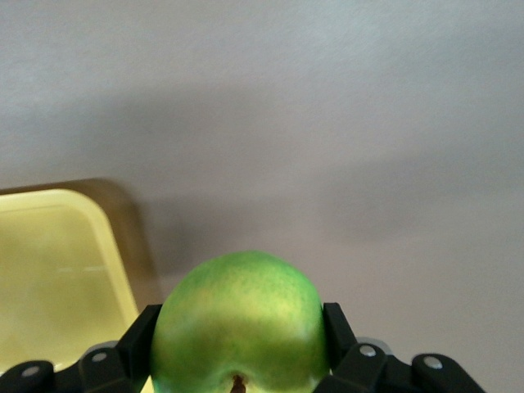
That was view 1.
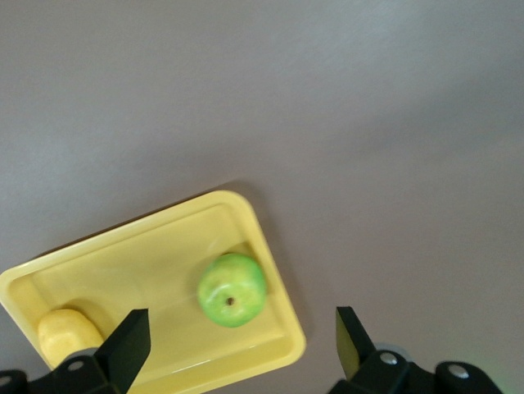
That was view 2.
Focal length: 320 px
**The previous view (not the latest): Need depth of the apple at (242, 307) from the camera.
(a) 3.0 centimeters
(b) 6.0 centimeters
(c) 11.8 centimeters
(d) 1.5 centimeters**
c

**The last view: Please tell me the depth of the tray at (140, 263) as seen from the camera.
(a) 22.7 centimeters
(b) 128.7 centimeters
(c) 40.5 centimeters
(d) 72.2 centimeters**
c

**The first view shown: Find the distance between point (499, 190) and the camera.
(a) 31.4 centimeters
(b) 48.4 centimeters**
a

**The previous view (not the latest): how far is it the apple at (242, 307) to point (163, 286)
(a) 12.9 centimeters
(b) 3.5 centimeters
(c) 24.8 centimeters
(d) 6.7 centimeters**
c

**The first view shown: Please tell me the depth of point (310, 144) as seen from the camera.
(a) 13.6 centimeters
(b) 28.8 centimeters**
b

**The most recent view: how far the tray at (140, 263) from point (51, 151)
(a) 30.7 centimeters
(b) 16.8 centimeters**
b

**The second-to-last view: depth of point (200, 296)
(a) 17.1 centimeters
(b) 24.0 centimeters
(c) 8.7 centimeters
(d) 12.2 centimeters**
d

